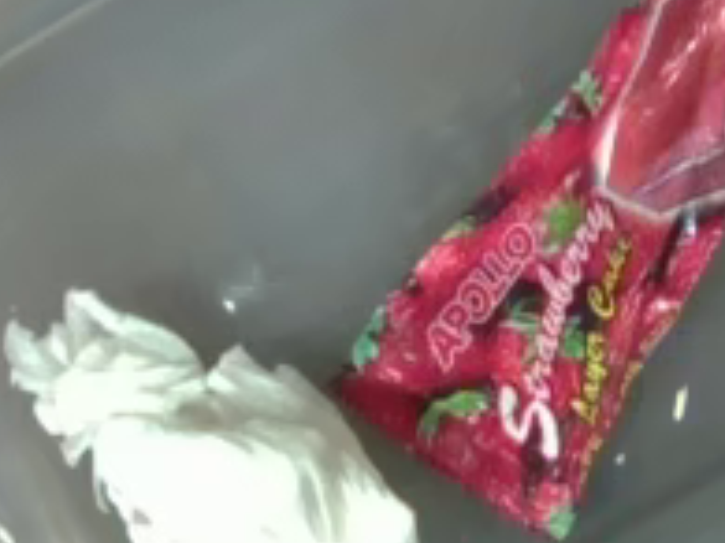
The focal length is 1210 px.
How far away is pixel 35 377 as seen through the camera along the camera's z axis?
250 mm

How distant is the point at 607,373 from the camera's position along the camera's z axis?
0.244 meters

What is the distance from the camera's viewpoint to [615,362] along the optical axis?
244 millimetres

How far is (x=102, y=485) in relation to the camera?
234 mm

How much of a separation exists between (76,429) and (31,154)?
0.243 ft

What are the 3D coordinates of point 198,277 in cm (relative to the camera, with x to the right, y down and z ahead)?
(-3.6, 0.1, 27.1)

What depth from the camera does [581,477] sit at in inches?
9.61

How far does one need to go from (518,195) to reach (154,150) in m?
0.086

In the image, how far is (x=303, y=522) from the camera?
0.719ft

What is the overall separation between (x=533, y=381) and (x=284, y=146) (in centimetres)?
7.7

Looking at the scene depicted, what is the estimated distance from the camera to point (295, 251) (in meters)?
0.268

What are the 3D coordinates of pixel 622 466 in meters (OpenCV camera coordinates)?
(0.053, 0.039, 0.250)

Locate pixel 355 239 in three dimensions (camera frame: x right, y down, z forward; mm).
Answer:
(-1, -7, 266)

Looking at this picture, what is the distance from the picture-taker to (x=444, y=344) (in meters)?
0.247

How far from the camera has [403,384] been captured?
249 mm
